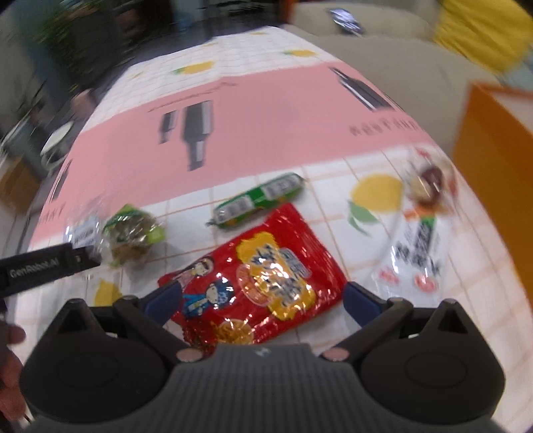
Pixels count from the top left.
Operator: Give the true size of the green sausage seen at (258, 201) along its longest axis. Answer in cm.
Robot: My estimate is 9.5 centimeters.
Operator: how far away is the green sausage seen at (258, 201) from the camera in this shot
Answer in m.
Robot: Approximately 0.205 meters.
